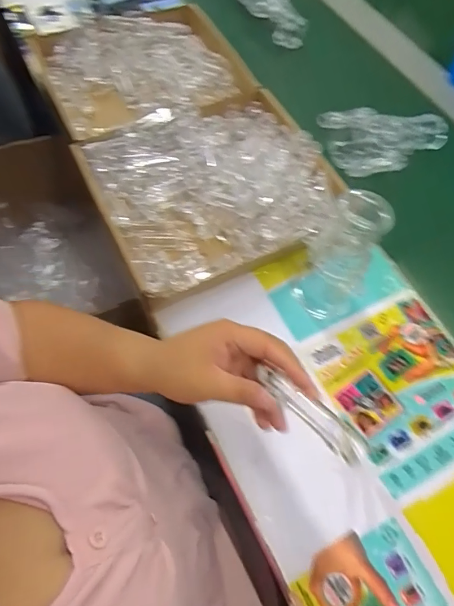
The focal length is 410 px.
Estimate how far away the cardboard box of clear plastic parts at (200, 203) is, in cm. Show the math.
Edge pixels: (116, 239), (319, 154)
Physical size ~ 31.3 cm
Size in the image = sqrt((319 - 116)**2 + (239 - 154)**2) = 220 px
Distance from the camera = focal length * physical size / size in the image = 410 * 31.3 / 220 = 58.3 cm
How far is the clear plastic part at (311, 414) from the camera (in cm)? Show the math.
Edge pixels: (258, 365), (360, 459)
Physical size ~ 10.2 cm
Size in the image = sqrt((360 - 258)**2 + (459 - 365)**2) = 139 px
Distance from the camera = focal length * physical size / size in the image = 410 * 10.2 / 139 = 30.1 cm
